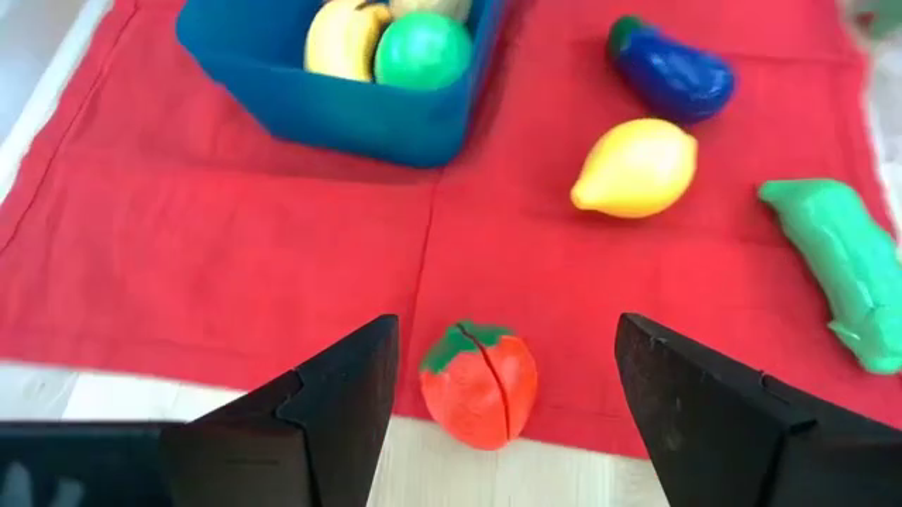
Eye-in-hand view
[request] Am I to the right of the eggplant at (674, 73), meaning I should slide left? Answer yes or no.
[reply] no
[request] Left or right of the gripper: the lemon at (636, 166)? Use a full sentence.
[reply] From the hand's current position, the lemon at (636, 166) is to the right.
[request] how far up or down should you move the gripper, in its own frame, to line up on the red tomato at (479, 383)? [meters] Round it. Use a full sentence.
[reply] The gripper's vertical error to the red tomato at (479, 383), expressed in its own frame, is 0.03 m down.
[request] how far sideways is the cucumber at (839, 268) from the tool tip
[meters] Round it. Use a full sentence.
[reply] With respect to the gripper tips, the lateral displacement of the cucumber at (839, 268) is 0.15 m right.
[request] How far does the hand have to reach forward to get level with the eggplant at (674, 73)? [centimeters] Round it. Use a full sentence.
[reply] Ignoring sideways offset, the eggplant at (674, 73) is ahead of the fingertips along the tool axis by 14 cm.
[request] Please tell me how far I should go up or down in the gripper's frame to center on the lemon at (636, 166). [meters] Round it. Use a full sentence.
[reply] The up/down offset of the lemon at (636, 166) from the tool axis, in the gripper's frame, is 0.03 m up.
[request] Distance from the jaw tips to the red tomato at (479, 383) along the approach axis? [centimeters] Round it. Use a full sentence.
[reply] Moving straight along its axis, the tool tip reaches the level of the red tomato at (479, 383) after 3 cm.
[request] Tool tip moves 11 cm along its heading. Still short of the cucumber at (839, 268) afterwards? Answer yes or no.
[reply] no
